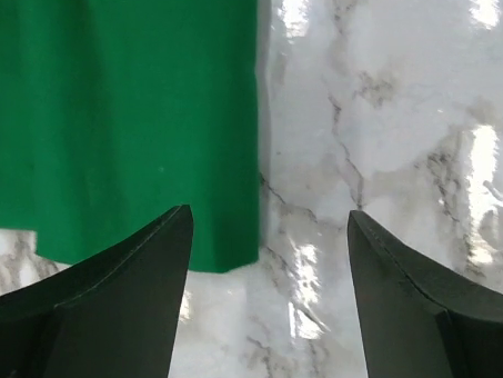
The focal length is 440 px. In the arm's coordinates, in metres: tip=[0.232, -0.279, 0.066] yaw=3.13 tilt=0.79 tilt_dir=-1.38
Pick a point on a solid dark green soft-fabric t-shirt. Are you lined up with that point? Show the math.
Solid dark green soft-fabric t-shirt: at (90, 17)
Spot straight below the gripper: (293, 196)
Error right in the image ≈ -0.079 m
Error up in the image ≈ 0.077 m
Image right, in the arm's axes = (cos(yaw), sin(yaw)) = (cos(3.13), sin(3.13)) = (-1.000, 0.012)
Image up, in the arm's axes = (-sin(yaw), cos(yaw)) = (-0.012, -1.000)
Move = error right · image right + error up · image up = -0.079 · (-1.000, 0.012) + 0.077 · (-0.012, -1.000) = (0.078, -0.078) m
Goal = tip + move = (0.232, -0.279) + (0.078, -0.078) = (0.310, -0.357) m
Length of the move = √(0.078² + (-0.078)²) = 0.110 m
Lined up (within 0.02 m)? 0.110 ≥ 0.02, so no
